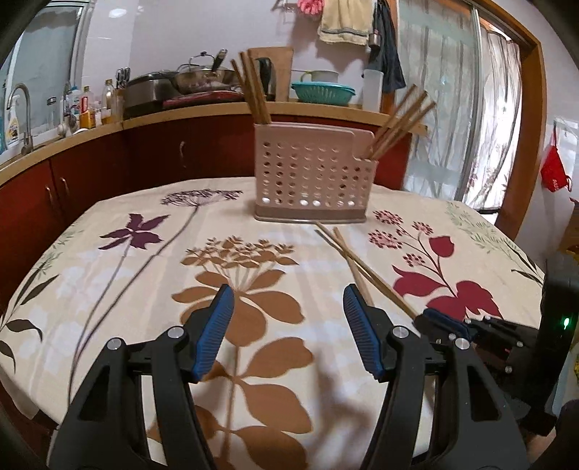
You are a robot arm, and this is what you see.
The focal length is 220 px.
distance from the point at (x=118, y=122) to the point at (x=358, y=213) in inches? Roughly is fine.

37

Could you check which is nearer to the camera, the point at (x=262, y=291) or the point at (x=358, y=213)?

point at (x=262, y=291)

does the camera sit more than 10 in from the point at (x=316, y=391)
True or false?

False.

